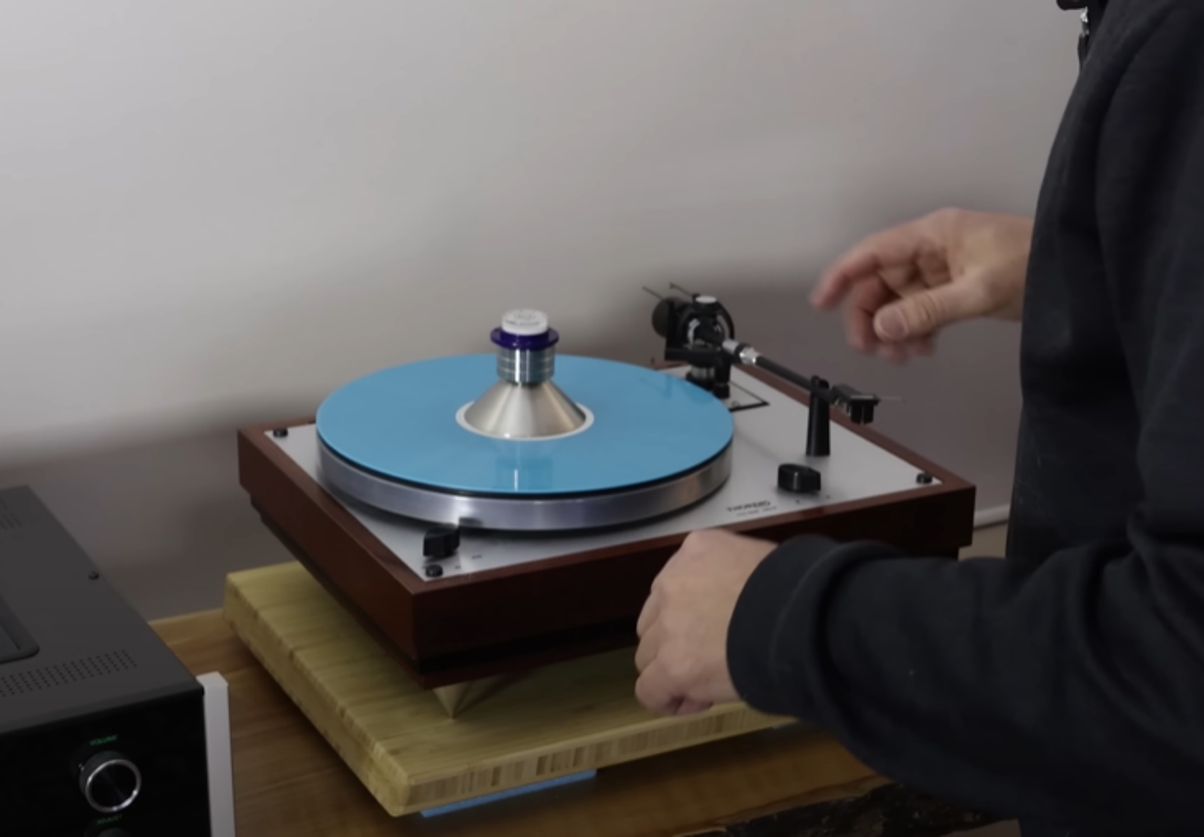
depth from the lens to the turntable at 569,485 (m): 1.53
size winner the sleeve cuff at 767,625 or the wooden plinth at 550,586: wooden plinth
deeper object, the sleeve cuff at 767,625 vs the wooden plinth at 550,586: wooden plinth
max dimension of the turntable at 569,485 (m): 0.50
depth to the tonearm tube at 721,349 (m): 1.79
